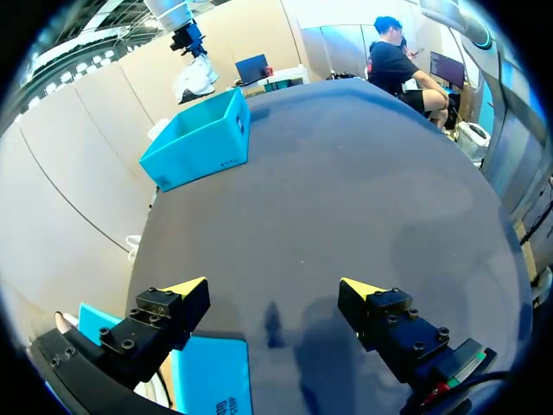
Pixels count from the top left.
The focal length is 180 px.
[INFO] the spot at [299, 310] depth from viewpoint (cm): 23
[INFO] the spot at [140, 248] depth from viewpoint (cm): 40
[INFO] the spot at [422, 181] depth estimate (cm): 29
[INFO] closer: the spot at [264, 190] or the spot at [379, 186]: spot at [379, 186]
[INFO] camera depth of the spot at [193, 234] (cm): 37
[INFO] the spot at [402, 129] distance to camera (cm): 41
[INFO] direct distance the spot at [402, 129]–the spot at [264, 190] (cm): 45
